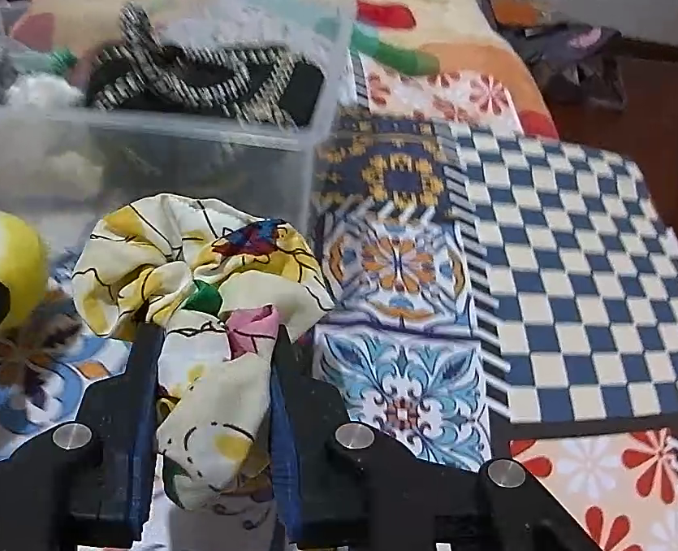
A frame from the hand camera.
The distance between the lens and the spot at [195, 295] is 12.2 centimetres.
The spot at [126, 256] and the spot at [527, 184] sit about 21.1 centimetres from each other.
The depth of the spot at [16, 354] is 15.7 centimetres.
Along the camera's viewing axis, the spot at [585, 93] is 131.4 centimetres out.
